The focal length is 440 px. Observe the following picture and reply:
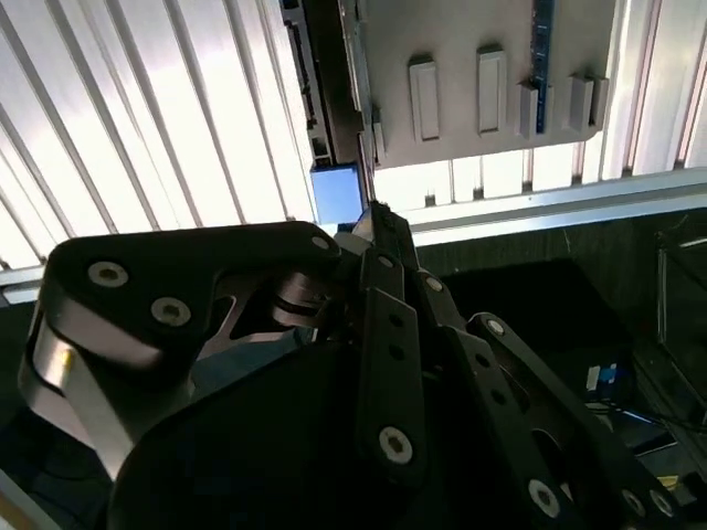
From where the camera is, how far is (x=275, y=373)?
0.08 metres

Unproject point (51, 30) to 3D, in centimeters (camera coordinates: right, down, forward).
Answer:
(-21.0, -16.2, 30.2)

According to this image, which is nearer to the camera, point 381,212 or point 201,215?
point 381,212

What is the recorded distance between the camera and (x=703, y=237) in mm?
1103

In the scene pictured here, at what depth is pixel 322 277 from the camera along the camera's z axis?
110mm

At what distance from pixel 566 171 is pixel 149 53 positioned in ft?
1.07

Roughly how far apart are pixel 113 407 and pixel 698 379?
1.58 metres

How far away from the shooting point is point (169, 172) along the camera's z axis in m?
0.36

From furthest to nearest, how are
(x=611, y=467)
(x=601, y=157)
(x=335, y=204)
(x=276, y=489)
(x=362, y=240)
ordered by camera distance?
(x=601, y=157) → (x=335, y=204) → (x=362, y=240) → (x=611, y=467) → (x=276, y=489)

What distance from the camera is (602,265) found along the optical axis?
1338 millimetres

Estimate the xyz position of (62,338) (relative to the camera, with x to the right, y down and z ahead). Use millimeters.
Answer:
(-49, 13, 73)

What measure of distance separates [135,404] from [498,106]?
0.999ft

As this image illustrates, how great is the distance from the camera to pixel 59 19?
298mm

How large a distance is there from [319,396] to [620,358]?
3.816 feet

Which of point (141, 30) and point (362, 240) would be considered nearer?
point (362, 240)

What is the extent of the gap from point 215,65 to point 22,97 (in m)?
0.15

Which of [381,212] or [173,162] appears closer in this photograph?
[381,212]

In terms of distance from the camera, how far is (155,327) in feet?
0.23

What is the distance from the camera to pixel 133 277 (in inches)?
2.99

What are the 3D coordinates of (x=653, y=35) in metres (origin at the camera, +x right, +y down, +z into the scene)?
(0.205, -0.155, 0.295)

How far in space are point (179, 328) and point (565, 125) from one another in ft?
1.08

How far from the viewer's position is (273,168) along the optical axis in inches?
13.95

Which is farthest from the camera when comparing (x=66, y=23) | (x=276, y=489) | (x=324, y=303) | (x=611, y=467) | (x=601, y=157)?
(x=601, y=157)
